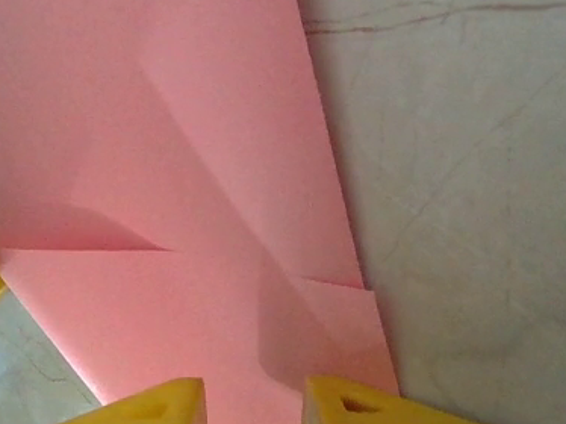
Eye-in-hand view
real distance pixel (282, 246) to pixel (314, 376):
21 mm
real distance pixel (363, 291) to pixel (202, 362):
42 mm
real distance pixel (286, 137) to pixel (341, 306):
25 mm
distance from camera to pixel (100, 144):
107 mm
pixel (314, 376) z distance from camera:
92 mm
